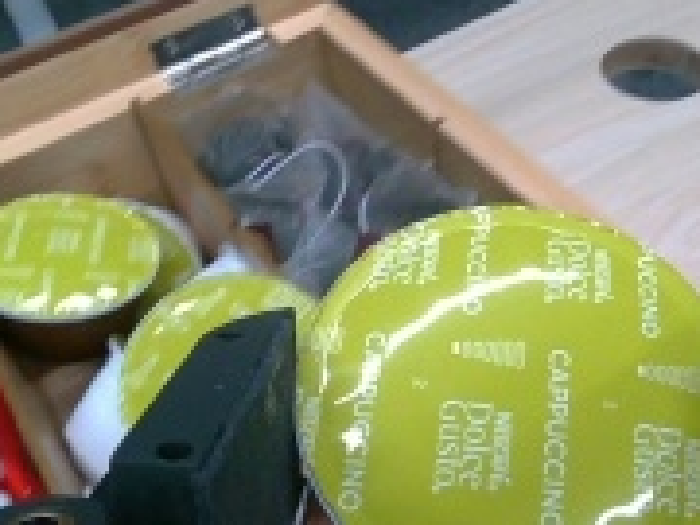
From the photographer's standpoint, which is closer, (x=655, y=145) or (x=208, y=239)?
(x=208, y=239)

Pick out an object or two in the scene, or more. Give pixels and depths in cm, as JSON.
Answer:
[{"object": "coffee capsule", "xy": [519, 398], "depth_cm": 8.1}]

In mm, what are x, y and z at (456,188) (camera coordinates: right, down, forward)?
(32, -22, 251)

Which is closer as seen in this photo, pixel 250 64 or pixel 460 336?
pixel 460 336

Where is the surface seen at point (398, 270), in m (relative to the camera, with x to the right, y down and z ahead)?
(0.006, 0.001, 0.093)

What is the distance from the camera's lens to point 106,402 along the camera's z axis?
22.8 centimetres

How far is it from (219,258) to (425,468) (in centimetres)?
17.9

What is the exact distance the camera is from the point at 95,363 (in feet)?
0.835

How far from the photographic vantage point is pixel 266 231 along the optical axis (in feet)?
0.834

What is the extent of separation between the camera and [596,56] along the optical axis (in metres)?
0.397

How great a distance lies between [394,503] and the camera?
78 mm

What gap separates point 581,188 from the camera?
33.7 cm

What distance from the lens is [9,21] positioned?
184.2cm

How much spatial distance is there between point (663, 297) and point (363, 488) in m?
0.038

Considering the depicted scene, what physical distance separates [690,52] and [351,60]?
0.192 meters

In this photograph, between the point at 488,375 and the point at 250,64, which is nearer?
the point at 488,375

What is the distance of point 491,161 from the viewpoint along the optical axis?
0.243 meters

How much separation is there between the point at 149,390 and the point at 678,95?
28.9 cm
